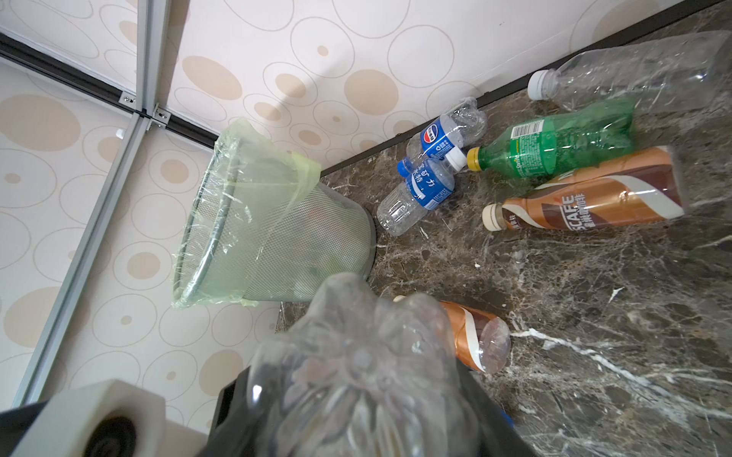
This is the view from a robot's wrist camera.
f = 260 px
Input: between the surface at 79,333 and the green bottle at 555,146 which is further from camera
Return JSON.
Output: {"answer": "surface at 79,333"}
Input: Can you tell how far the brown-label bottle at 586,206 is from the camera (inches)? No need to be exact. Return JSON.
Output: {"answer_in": 9}
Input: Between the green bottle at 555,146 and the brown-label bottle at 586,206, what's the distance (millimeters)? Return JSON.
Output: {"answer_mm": 70}
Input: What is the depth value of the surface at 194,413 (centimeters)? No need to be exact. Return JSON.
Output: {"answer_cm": 63}
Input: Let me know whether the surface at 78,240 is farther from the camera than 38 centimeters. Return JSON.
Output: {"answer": true}
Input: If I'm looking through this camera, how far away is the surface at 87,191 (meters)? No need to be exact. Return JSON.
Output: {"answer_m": 0.54}
